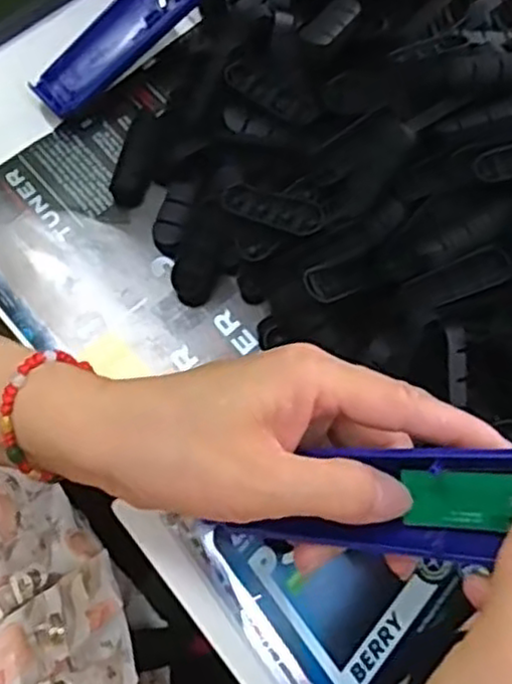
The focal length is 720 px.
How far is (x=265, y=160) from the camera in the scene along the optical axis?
33.8 cm

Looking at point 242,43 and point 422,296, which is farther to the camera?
point 242,43

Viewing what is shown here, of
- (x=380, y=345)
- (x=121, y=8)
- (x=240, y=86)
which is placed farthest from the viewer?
(x=121, y=8)

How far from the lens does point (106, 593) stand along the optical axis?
1.062 feet

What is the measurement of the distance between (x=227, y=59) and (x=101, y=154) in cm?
8.8

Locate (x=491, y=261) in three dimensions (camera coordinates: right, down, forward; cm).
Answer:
(10.0, -3.5, 30.4)

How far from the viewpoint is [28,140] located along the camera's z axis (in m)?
0.38

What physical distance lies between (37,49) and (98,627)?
30.8 centimetres

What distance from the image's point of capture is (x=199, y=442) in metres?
0.24

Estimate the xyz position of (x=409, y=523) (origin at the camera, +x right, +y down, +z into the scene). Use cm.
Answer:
(5.5, 6.3, 25.9)

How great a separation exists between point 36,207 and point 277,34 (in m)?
0.15

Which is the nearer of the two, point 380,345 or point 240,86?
point 380,345

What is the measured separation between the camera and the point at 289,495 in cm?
23.9

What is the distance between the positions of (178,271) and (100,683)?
0.589 feet

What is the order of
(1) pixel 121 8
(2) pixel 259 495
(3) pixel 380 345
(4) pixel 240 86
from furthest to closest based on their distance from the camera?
(1) pixel 121 8, (4) pixel 240 86, (3) pixel 380 345, (2) pixel 259 495

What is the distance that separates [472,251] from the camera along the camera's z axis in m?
0.30

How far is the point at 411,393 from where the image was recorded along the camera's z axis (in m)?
0.25

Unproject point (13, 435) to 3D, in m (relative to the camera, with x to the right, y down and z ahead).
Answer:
(-0.091, 0.034, 0.273)

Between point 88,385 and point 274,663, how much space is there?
0.484ft

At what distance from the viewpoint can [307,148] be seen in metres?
0.34

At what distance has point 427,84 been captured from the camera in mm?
320

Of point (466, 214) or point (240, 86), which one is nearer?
point (466, 214)

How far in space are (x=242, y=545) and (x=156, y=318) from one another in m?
0.12
